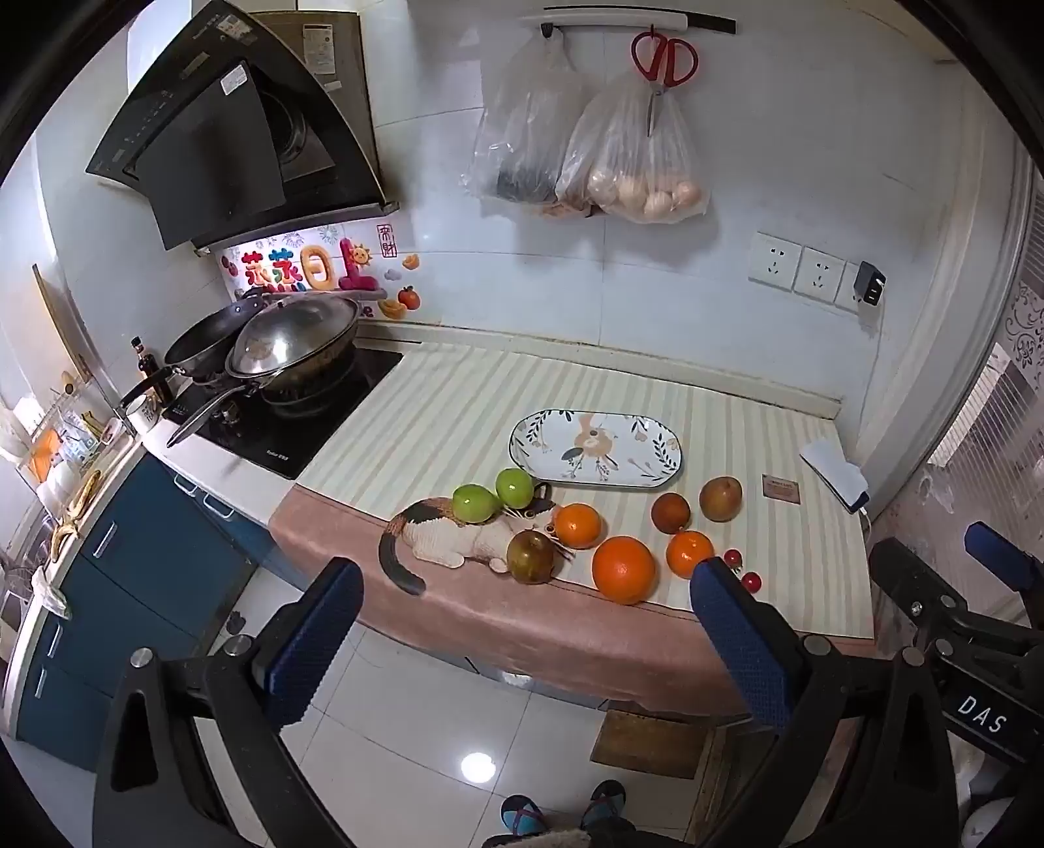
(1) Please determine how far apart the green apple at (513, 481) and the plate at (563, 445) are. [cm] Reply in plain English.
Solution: Going straight from the green apple at (513, 481) to the plate at (563, 445) covers 13.5 centimetres.
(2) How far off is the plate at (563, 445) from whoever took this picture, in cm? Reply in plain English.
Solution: In this image, the depth of the plate at (563, 445) is roughly 66.5 centimetres.
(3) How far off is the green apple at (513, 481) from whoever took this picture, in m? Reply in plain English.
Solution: The estimated depth of the green apple at (513, 481) from the camera is 0.569 metres.
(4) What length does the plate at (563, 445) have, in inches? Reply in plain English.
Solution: The estimated length of the plate at (563, 445) is 11.2 inches.
